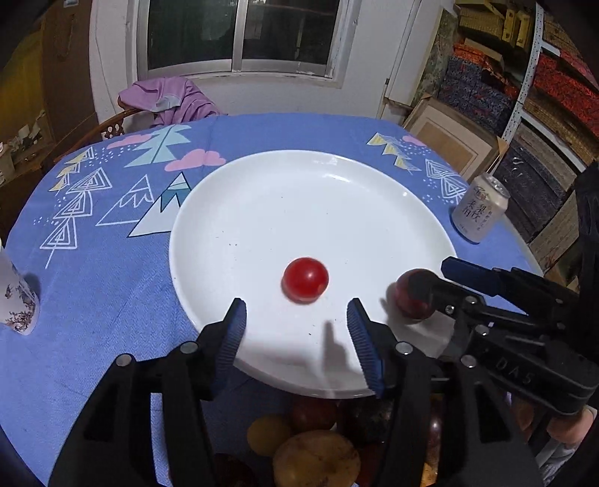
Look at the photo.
The straight-line distance between the wide white plate at (x=262, y=210) and the small glossy red round fruit at (x=305, y=279) is 10cm.
The depth of the small glossy red round fruit at (x=305, y=279) is 15cm.
Comparing how far the spot at pixel (x=305, y=368) and the wide white plate at (x=262, y=210) are from the camera, the farther is the wide white plate at (x=262, y=210).
